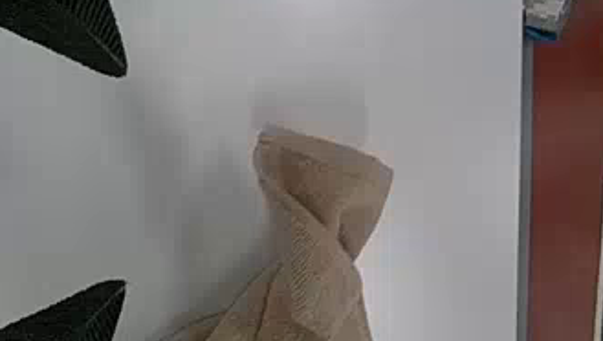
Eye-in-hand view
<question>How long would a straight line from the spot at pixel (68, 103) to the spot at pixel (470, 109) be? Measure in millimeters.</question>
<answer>368 millimeters</answer>
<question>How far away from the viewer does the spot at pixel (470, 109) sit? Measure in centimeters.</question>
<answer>42.1 centimeters</answer>
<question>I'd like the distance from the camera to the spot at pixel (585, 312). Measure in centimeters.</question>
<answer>263.0 centimeters</answer>
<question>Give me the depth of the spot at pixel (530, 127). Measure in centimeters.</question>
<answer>196.2 centimeters</answer>
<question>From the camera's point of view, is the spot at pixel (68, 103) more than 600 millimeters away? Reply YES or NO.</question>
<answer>NO</answer>
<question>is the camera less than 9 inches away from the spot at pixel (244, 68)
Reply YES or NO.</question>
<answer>NO</answer>
